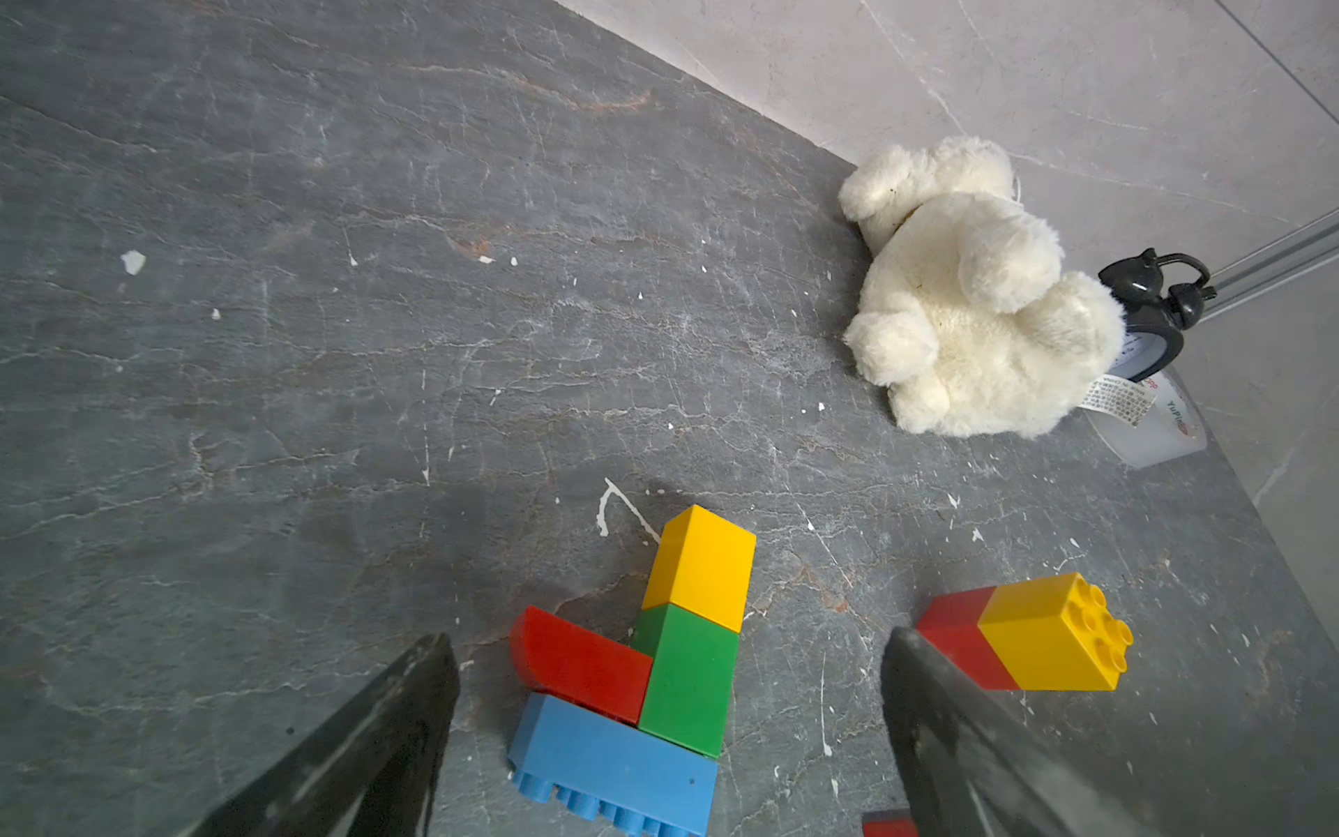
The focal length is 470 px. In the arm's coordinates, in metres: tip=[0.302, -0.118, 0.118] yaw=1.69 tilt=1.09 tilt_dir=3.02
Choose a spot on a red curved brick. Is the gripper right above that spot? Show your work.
Red curved brick: pixel (579, 664)
Where the gripper would land: (575, 686)
Error right in the picture ≈ 0.001 m
Error up in the picture ≈ 0.006 m
Picture right, in the arm's axes = (cos(yaw), sin(yaw)) = (cos(1.69), sin(1.69)) = (-0.119, 0.993)
Picture up, in the arm's axes = (-sin(yaw), cos(yaw)) = (-0.993, -0.119)
Move = error right × picture right + error up × picture up = 0.001 × (-0.119, 0.993) + 0.006 × (-0.993, -0.119) = (-0.006, 0.000) m
Target = tip + move = (0.302, -0.118) + (-0.006, 0.000) = (0.296, -0.118) m
Distance to move = √((-0.006)² + 0.000²) = 0.006 m
Lined up (within 0.02 m)? 0.006 < 0.02, so yes
